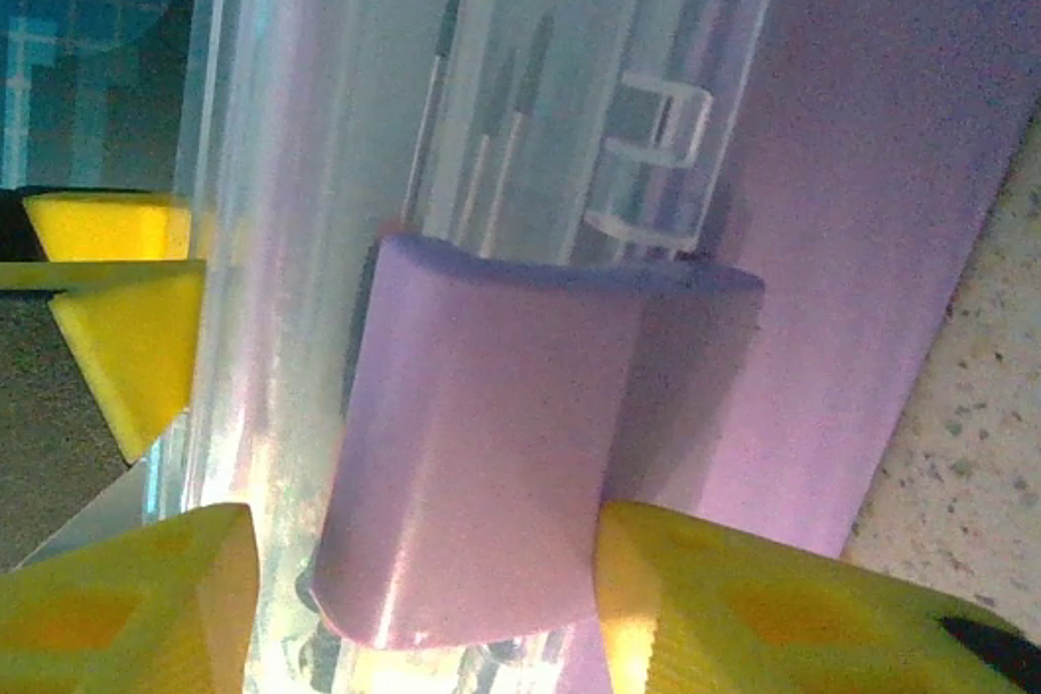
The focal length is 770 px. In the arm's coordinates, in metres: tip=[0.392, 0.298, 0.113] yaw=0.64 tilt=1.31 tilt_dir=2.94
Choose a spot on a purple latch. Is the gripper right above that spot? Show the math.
Purple latch: pixel (489, 444)
Spot straight below the gripper: (424, 541)
Error right in the image ≈ 0.014 m
Error up in the image ≈ 0.011 m
Image right, in the arm's axes = (cos(yaw), sin(yaw)) = (cos(0.64), sin(0.64)) = (0.802, 0.597)
Image up, in the arm's axes = (-sin(yaw), cos(yaw)) = (-0.597, 0.802)
Move = error right × image right + error up × image up = 0.014 × (0.802, 0.597) + 0.011 × (-0.597, 0.802) = (0.005, 0.017) m
Goal = tip + move = (0.392, 0.298) + (0.005, 0.017) = (0.397, 0.315) m
Distance to move = √(0.005² + 0.017²) = 0.018 m
Lined up (within 0.02 m)? 0.018 < 0.02, so yes
